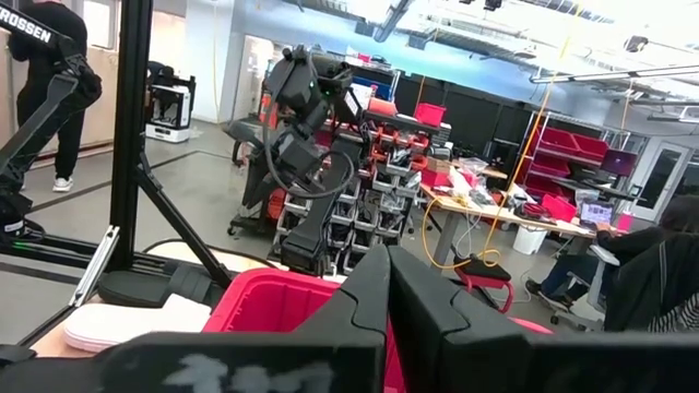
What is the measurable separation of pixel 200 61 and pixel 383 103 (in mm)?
4094

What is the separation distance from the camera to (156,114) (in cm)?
492.4

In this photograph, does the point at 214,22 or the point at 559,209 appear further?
the point at 214,22

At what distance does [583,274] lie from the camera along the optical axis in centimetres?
254.1

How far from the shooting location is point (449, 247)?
271.5 cm

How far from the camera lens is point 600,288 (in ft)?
7.69

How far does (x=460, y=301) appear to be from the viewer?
0.224 feet

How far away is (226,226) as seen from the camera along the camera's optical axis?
9.312 feet

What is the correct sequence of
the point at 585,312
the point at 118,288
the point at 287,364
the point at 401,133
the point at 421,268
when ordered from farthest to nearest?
1. the point at 585,312
2. the point at 401,133
3. the point at 118,288
4. the point at 421,268
5. the point at 287,364

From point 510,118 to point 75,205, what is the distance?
4.65 meters

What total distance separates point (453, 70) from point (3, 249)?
5001 mm

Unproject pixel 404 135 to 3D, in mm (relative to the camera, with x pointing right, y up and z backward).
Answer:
(338, 394, -2228)

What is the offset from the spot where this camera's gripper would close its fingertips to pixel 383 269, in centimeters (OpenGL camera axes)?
(-0.3, 0.1, 2.3)

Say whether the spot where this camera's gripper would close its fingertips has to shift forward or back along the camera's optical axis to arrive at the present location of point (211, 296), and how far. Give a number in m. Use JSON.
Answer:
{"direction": "forward", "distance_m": 0.571}

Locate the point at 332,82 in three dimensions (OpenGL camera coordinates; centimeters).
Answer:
(-2.9, 18.2, -55.5)

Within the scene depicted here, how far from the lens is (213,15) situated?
16.650ft

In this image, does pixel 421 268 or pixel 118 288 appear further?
pixel 118 288

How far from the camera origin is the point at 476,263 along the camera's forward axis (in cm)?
229.0

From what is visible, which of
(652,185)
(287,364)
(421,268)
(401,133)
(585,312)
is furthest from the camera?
(652,185)

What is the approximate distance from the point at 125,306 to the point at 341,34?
4954 millimetres

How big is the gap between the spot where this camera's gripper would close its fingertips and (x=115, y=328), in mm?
602

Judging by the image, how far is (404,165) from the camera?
223.9 centimetres

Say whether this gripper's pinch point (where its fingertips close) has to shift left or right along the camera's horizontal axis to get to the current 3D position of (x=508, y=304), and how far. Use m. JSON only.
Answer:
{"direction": "right", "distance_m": 1.081}

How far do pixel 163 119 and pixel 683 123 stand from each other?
23.141 feet

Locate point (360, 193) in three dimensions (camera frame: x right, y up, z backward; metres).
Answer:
(0.065, 0.030, -2.298)

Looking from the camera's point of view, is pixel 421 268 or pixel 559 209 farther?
pixel 559 209

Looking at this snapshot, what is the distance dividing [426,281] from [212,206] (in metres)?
3.33
